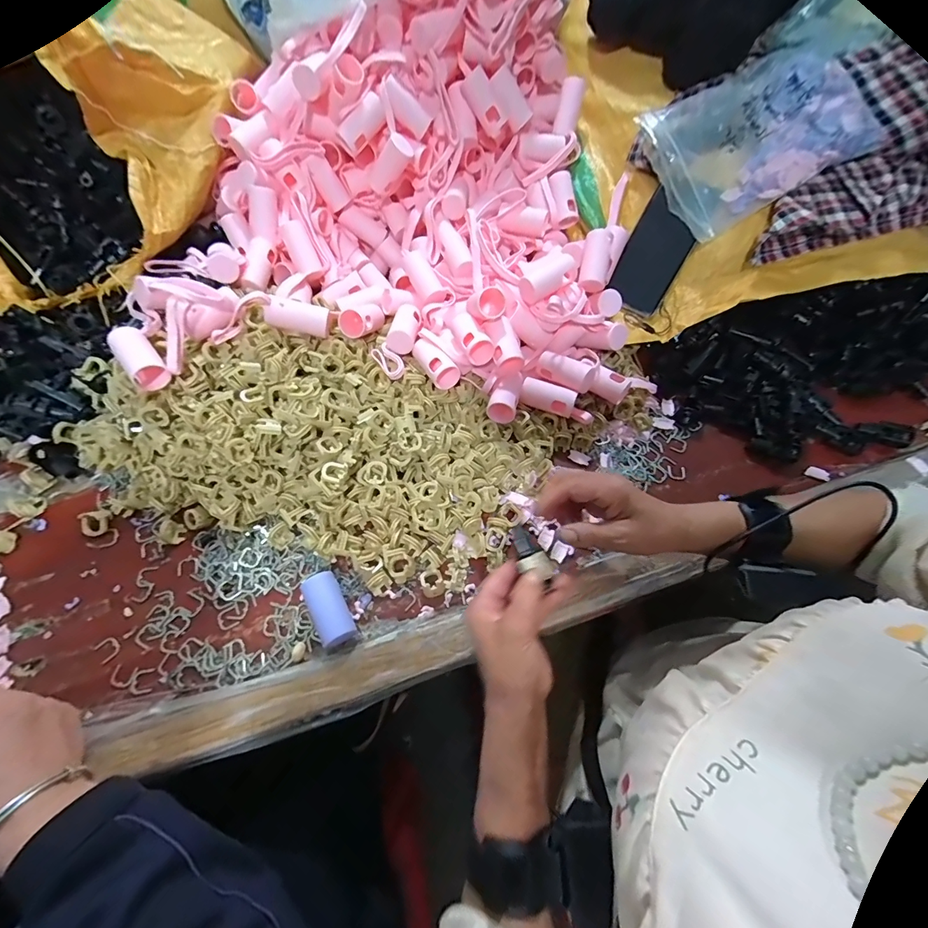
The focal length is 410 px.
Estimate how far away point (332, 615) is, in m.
0.363
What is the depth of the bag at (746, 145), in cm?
47.1
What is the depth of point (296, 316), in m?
0.424
